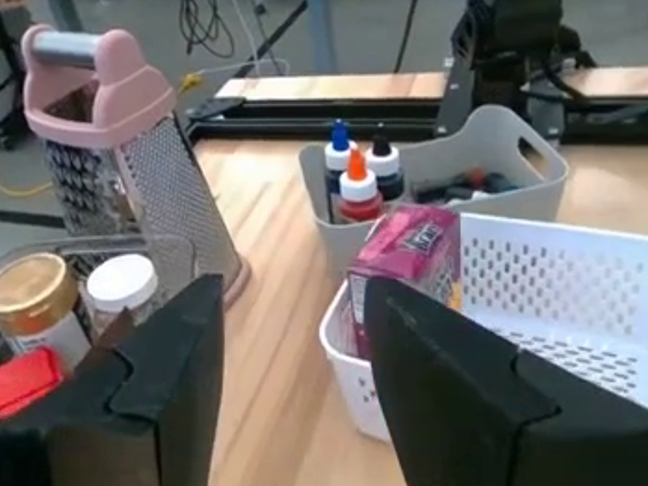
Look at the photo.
1. Before grasping the white basket seen at x=591, y=295, does the gripper need to go left?
No
2. Before grasping the pink packet, does the gripper need to go left?
No
3. How far forward along the gripper's axis does the white basket seen at x=591, y=295 sit relative to the gripper's fingertips?
Looks like 259 mm.
4. What's the remaining forward stroke to the pink packet?
Still 201 mm.
